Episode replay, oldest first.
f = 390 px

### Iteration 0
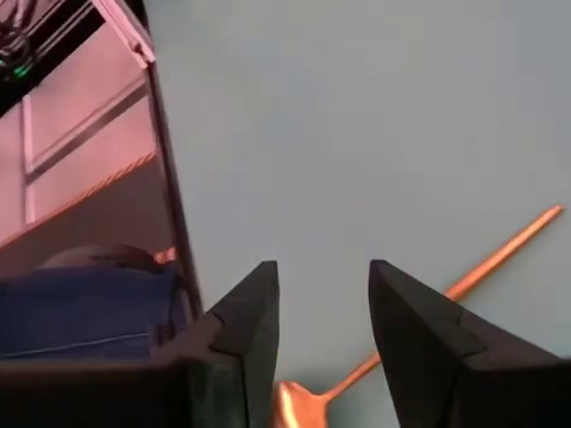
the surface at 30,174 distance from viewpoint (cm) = 192.6
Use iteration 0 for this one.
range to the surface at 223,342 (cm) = 6.1
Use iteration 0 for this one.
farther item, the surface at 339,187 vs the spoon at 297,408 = surface at 339,187

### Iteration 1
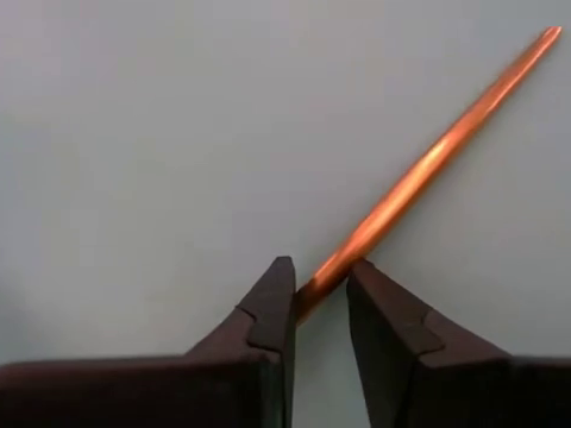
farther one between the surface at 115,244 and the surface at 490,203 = surface at 115,244
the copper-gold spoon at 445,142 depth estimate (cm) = 10.6
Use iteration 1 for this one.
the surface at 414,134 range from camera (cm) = 11.0
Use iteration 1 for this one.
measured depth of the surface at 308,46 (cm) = 12.4

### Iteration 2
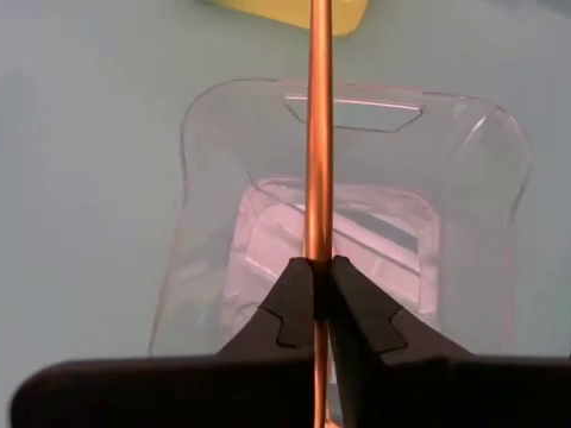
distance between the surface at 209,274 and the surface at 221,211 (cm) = 4.9
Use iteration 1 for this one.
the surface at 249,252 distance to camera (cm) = 11.6
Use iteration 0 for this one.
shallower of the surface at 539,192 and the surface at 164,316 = surface at 539,192
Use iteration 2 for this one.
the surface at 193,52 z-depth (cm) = 34.6
